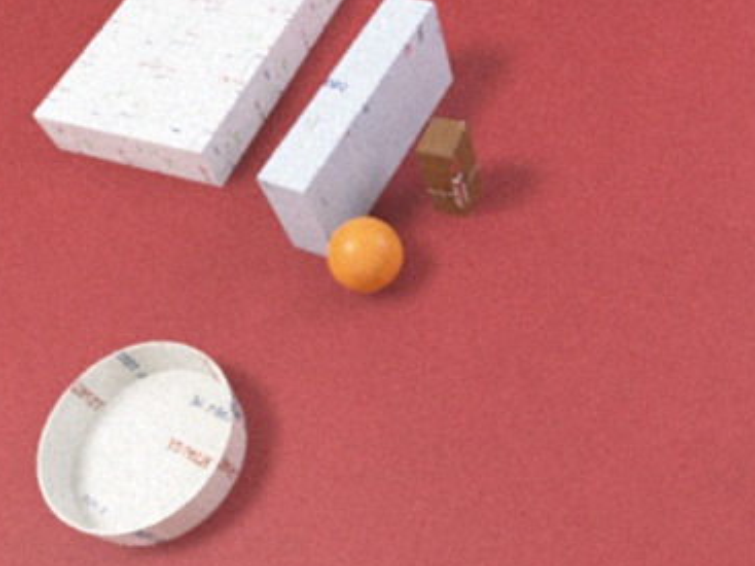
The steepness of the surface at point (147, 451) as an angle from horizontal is 0°.
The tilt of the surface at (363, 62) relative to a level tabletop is 0°.
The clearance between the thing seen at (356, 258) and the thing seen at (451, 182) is 3.2 cm.
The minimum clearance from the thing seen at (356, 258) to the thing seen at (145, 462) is 7.6 cm.
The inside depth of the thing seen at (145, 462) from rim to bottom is 2.5 cm.
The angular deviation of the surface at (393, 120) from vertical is 0°.
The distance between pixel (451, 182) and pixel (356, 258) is 6.7 cm.
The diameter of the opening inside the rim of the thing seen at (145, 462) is 9.8 cm.
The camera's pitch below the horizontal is 54°.
